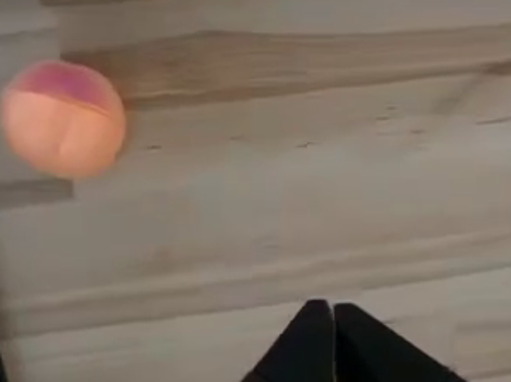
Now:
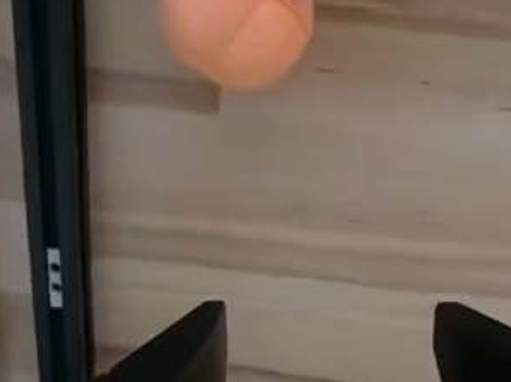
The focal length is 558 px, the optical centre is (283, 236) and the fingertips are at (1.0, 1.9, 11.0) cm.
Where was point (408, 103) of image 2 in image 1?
[227, 158]
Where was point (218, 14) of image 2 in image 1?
[44, 128]
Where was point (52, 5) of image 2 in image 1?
out of view
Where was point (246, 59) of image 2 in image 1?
[77, 155]
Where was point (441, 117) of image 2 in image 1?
[254, 162]
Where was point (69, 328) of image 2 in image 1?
out of view
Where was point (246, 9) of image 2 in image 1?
[64, 120]
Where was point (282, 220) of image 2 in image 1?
[153, 272]
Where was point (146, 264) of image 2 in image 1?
[50, 337]
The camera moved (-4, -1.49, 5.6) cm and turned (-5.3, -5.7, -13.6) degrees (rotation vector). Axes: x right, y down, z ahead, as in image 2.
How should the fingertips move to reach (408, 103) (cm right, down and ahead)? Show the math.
Match in image 1: (227, 158)
Lens distortion: small
Corrected for the turn = (227, 158) rotated by (5.3, 5.7, 13.6) degrees = (308, 101)
Shift in x = 308 - 408 = -100 px
Pixels from centre = 308 - 283 = 25 px
Depth = (focal length · move right - pixels from centre · move ahead) / shift = (558 · (-4) - 25 · 5.6) / (-100) = (-2232 - 140) / (-100) = -2372 / (-100) = 23.7 cm
Right of the camera = (x - centre x) · depth / focal length = (408 - 283) · 23.7 / 558 = 5.3 cm
Down from the camera = (y - centre y) · depth / focal length = (103 - 236) · 23.7 / 558 = -5.6 cm
Offset = (right, down, depth) - fingertips = (5.3, -5.6, 23.7) - (1.0, 1.9, 11.0) = (4.3, -7.5, 12.7) cm
Is that point where the fingertips would close? no
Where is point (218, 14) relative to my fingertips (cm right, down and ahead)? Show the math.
Match in image 1: (44, 128)
Lens distortion: small
Corrected for the turn = (44, 128) rotated by (5.3, 5.7, 13.6) degrees = (139, 32)
Shift in x = 139 - 218 = -79 px
Pixels from centre = 139 - 283 = -144 px
Depth = (focal length · move right - pixels from centre · move ahead) / shift = (558 · (-4) - (-144) · 5.6) / (-79) = (-2232 - (-806.4)) / (-79) = -1425.6 / (-79) = 18.0 cm
Right of the camera = (x - centre x) · depth / focal length = (218 - 283) · 18.0 / 558 = -2.1 cm
Down from the camera = (y - centre y) · depth / focal length = (14 - 236) · 18.0 / 558 = -7.2 cm
Offset = (right, down, depth) - fingertips = (-2.1, -7.2, 18.0) - (1.0, 1.9, 11.0) = (-3.1, -9.1, 7.0) cm
Is that point where the fingertips would close? no
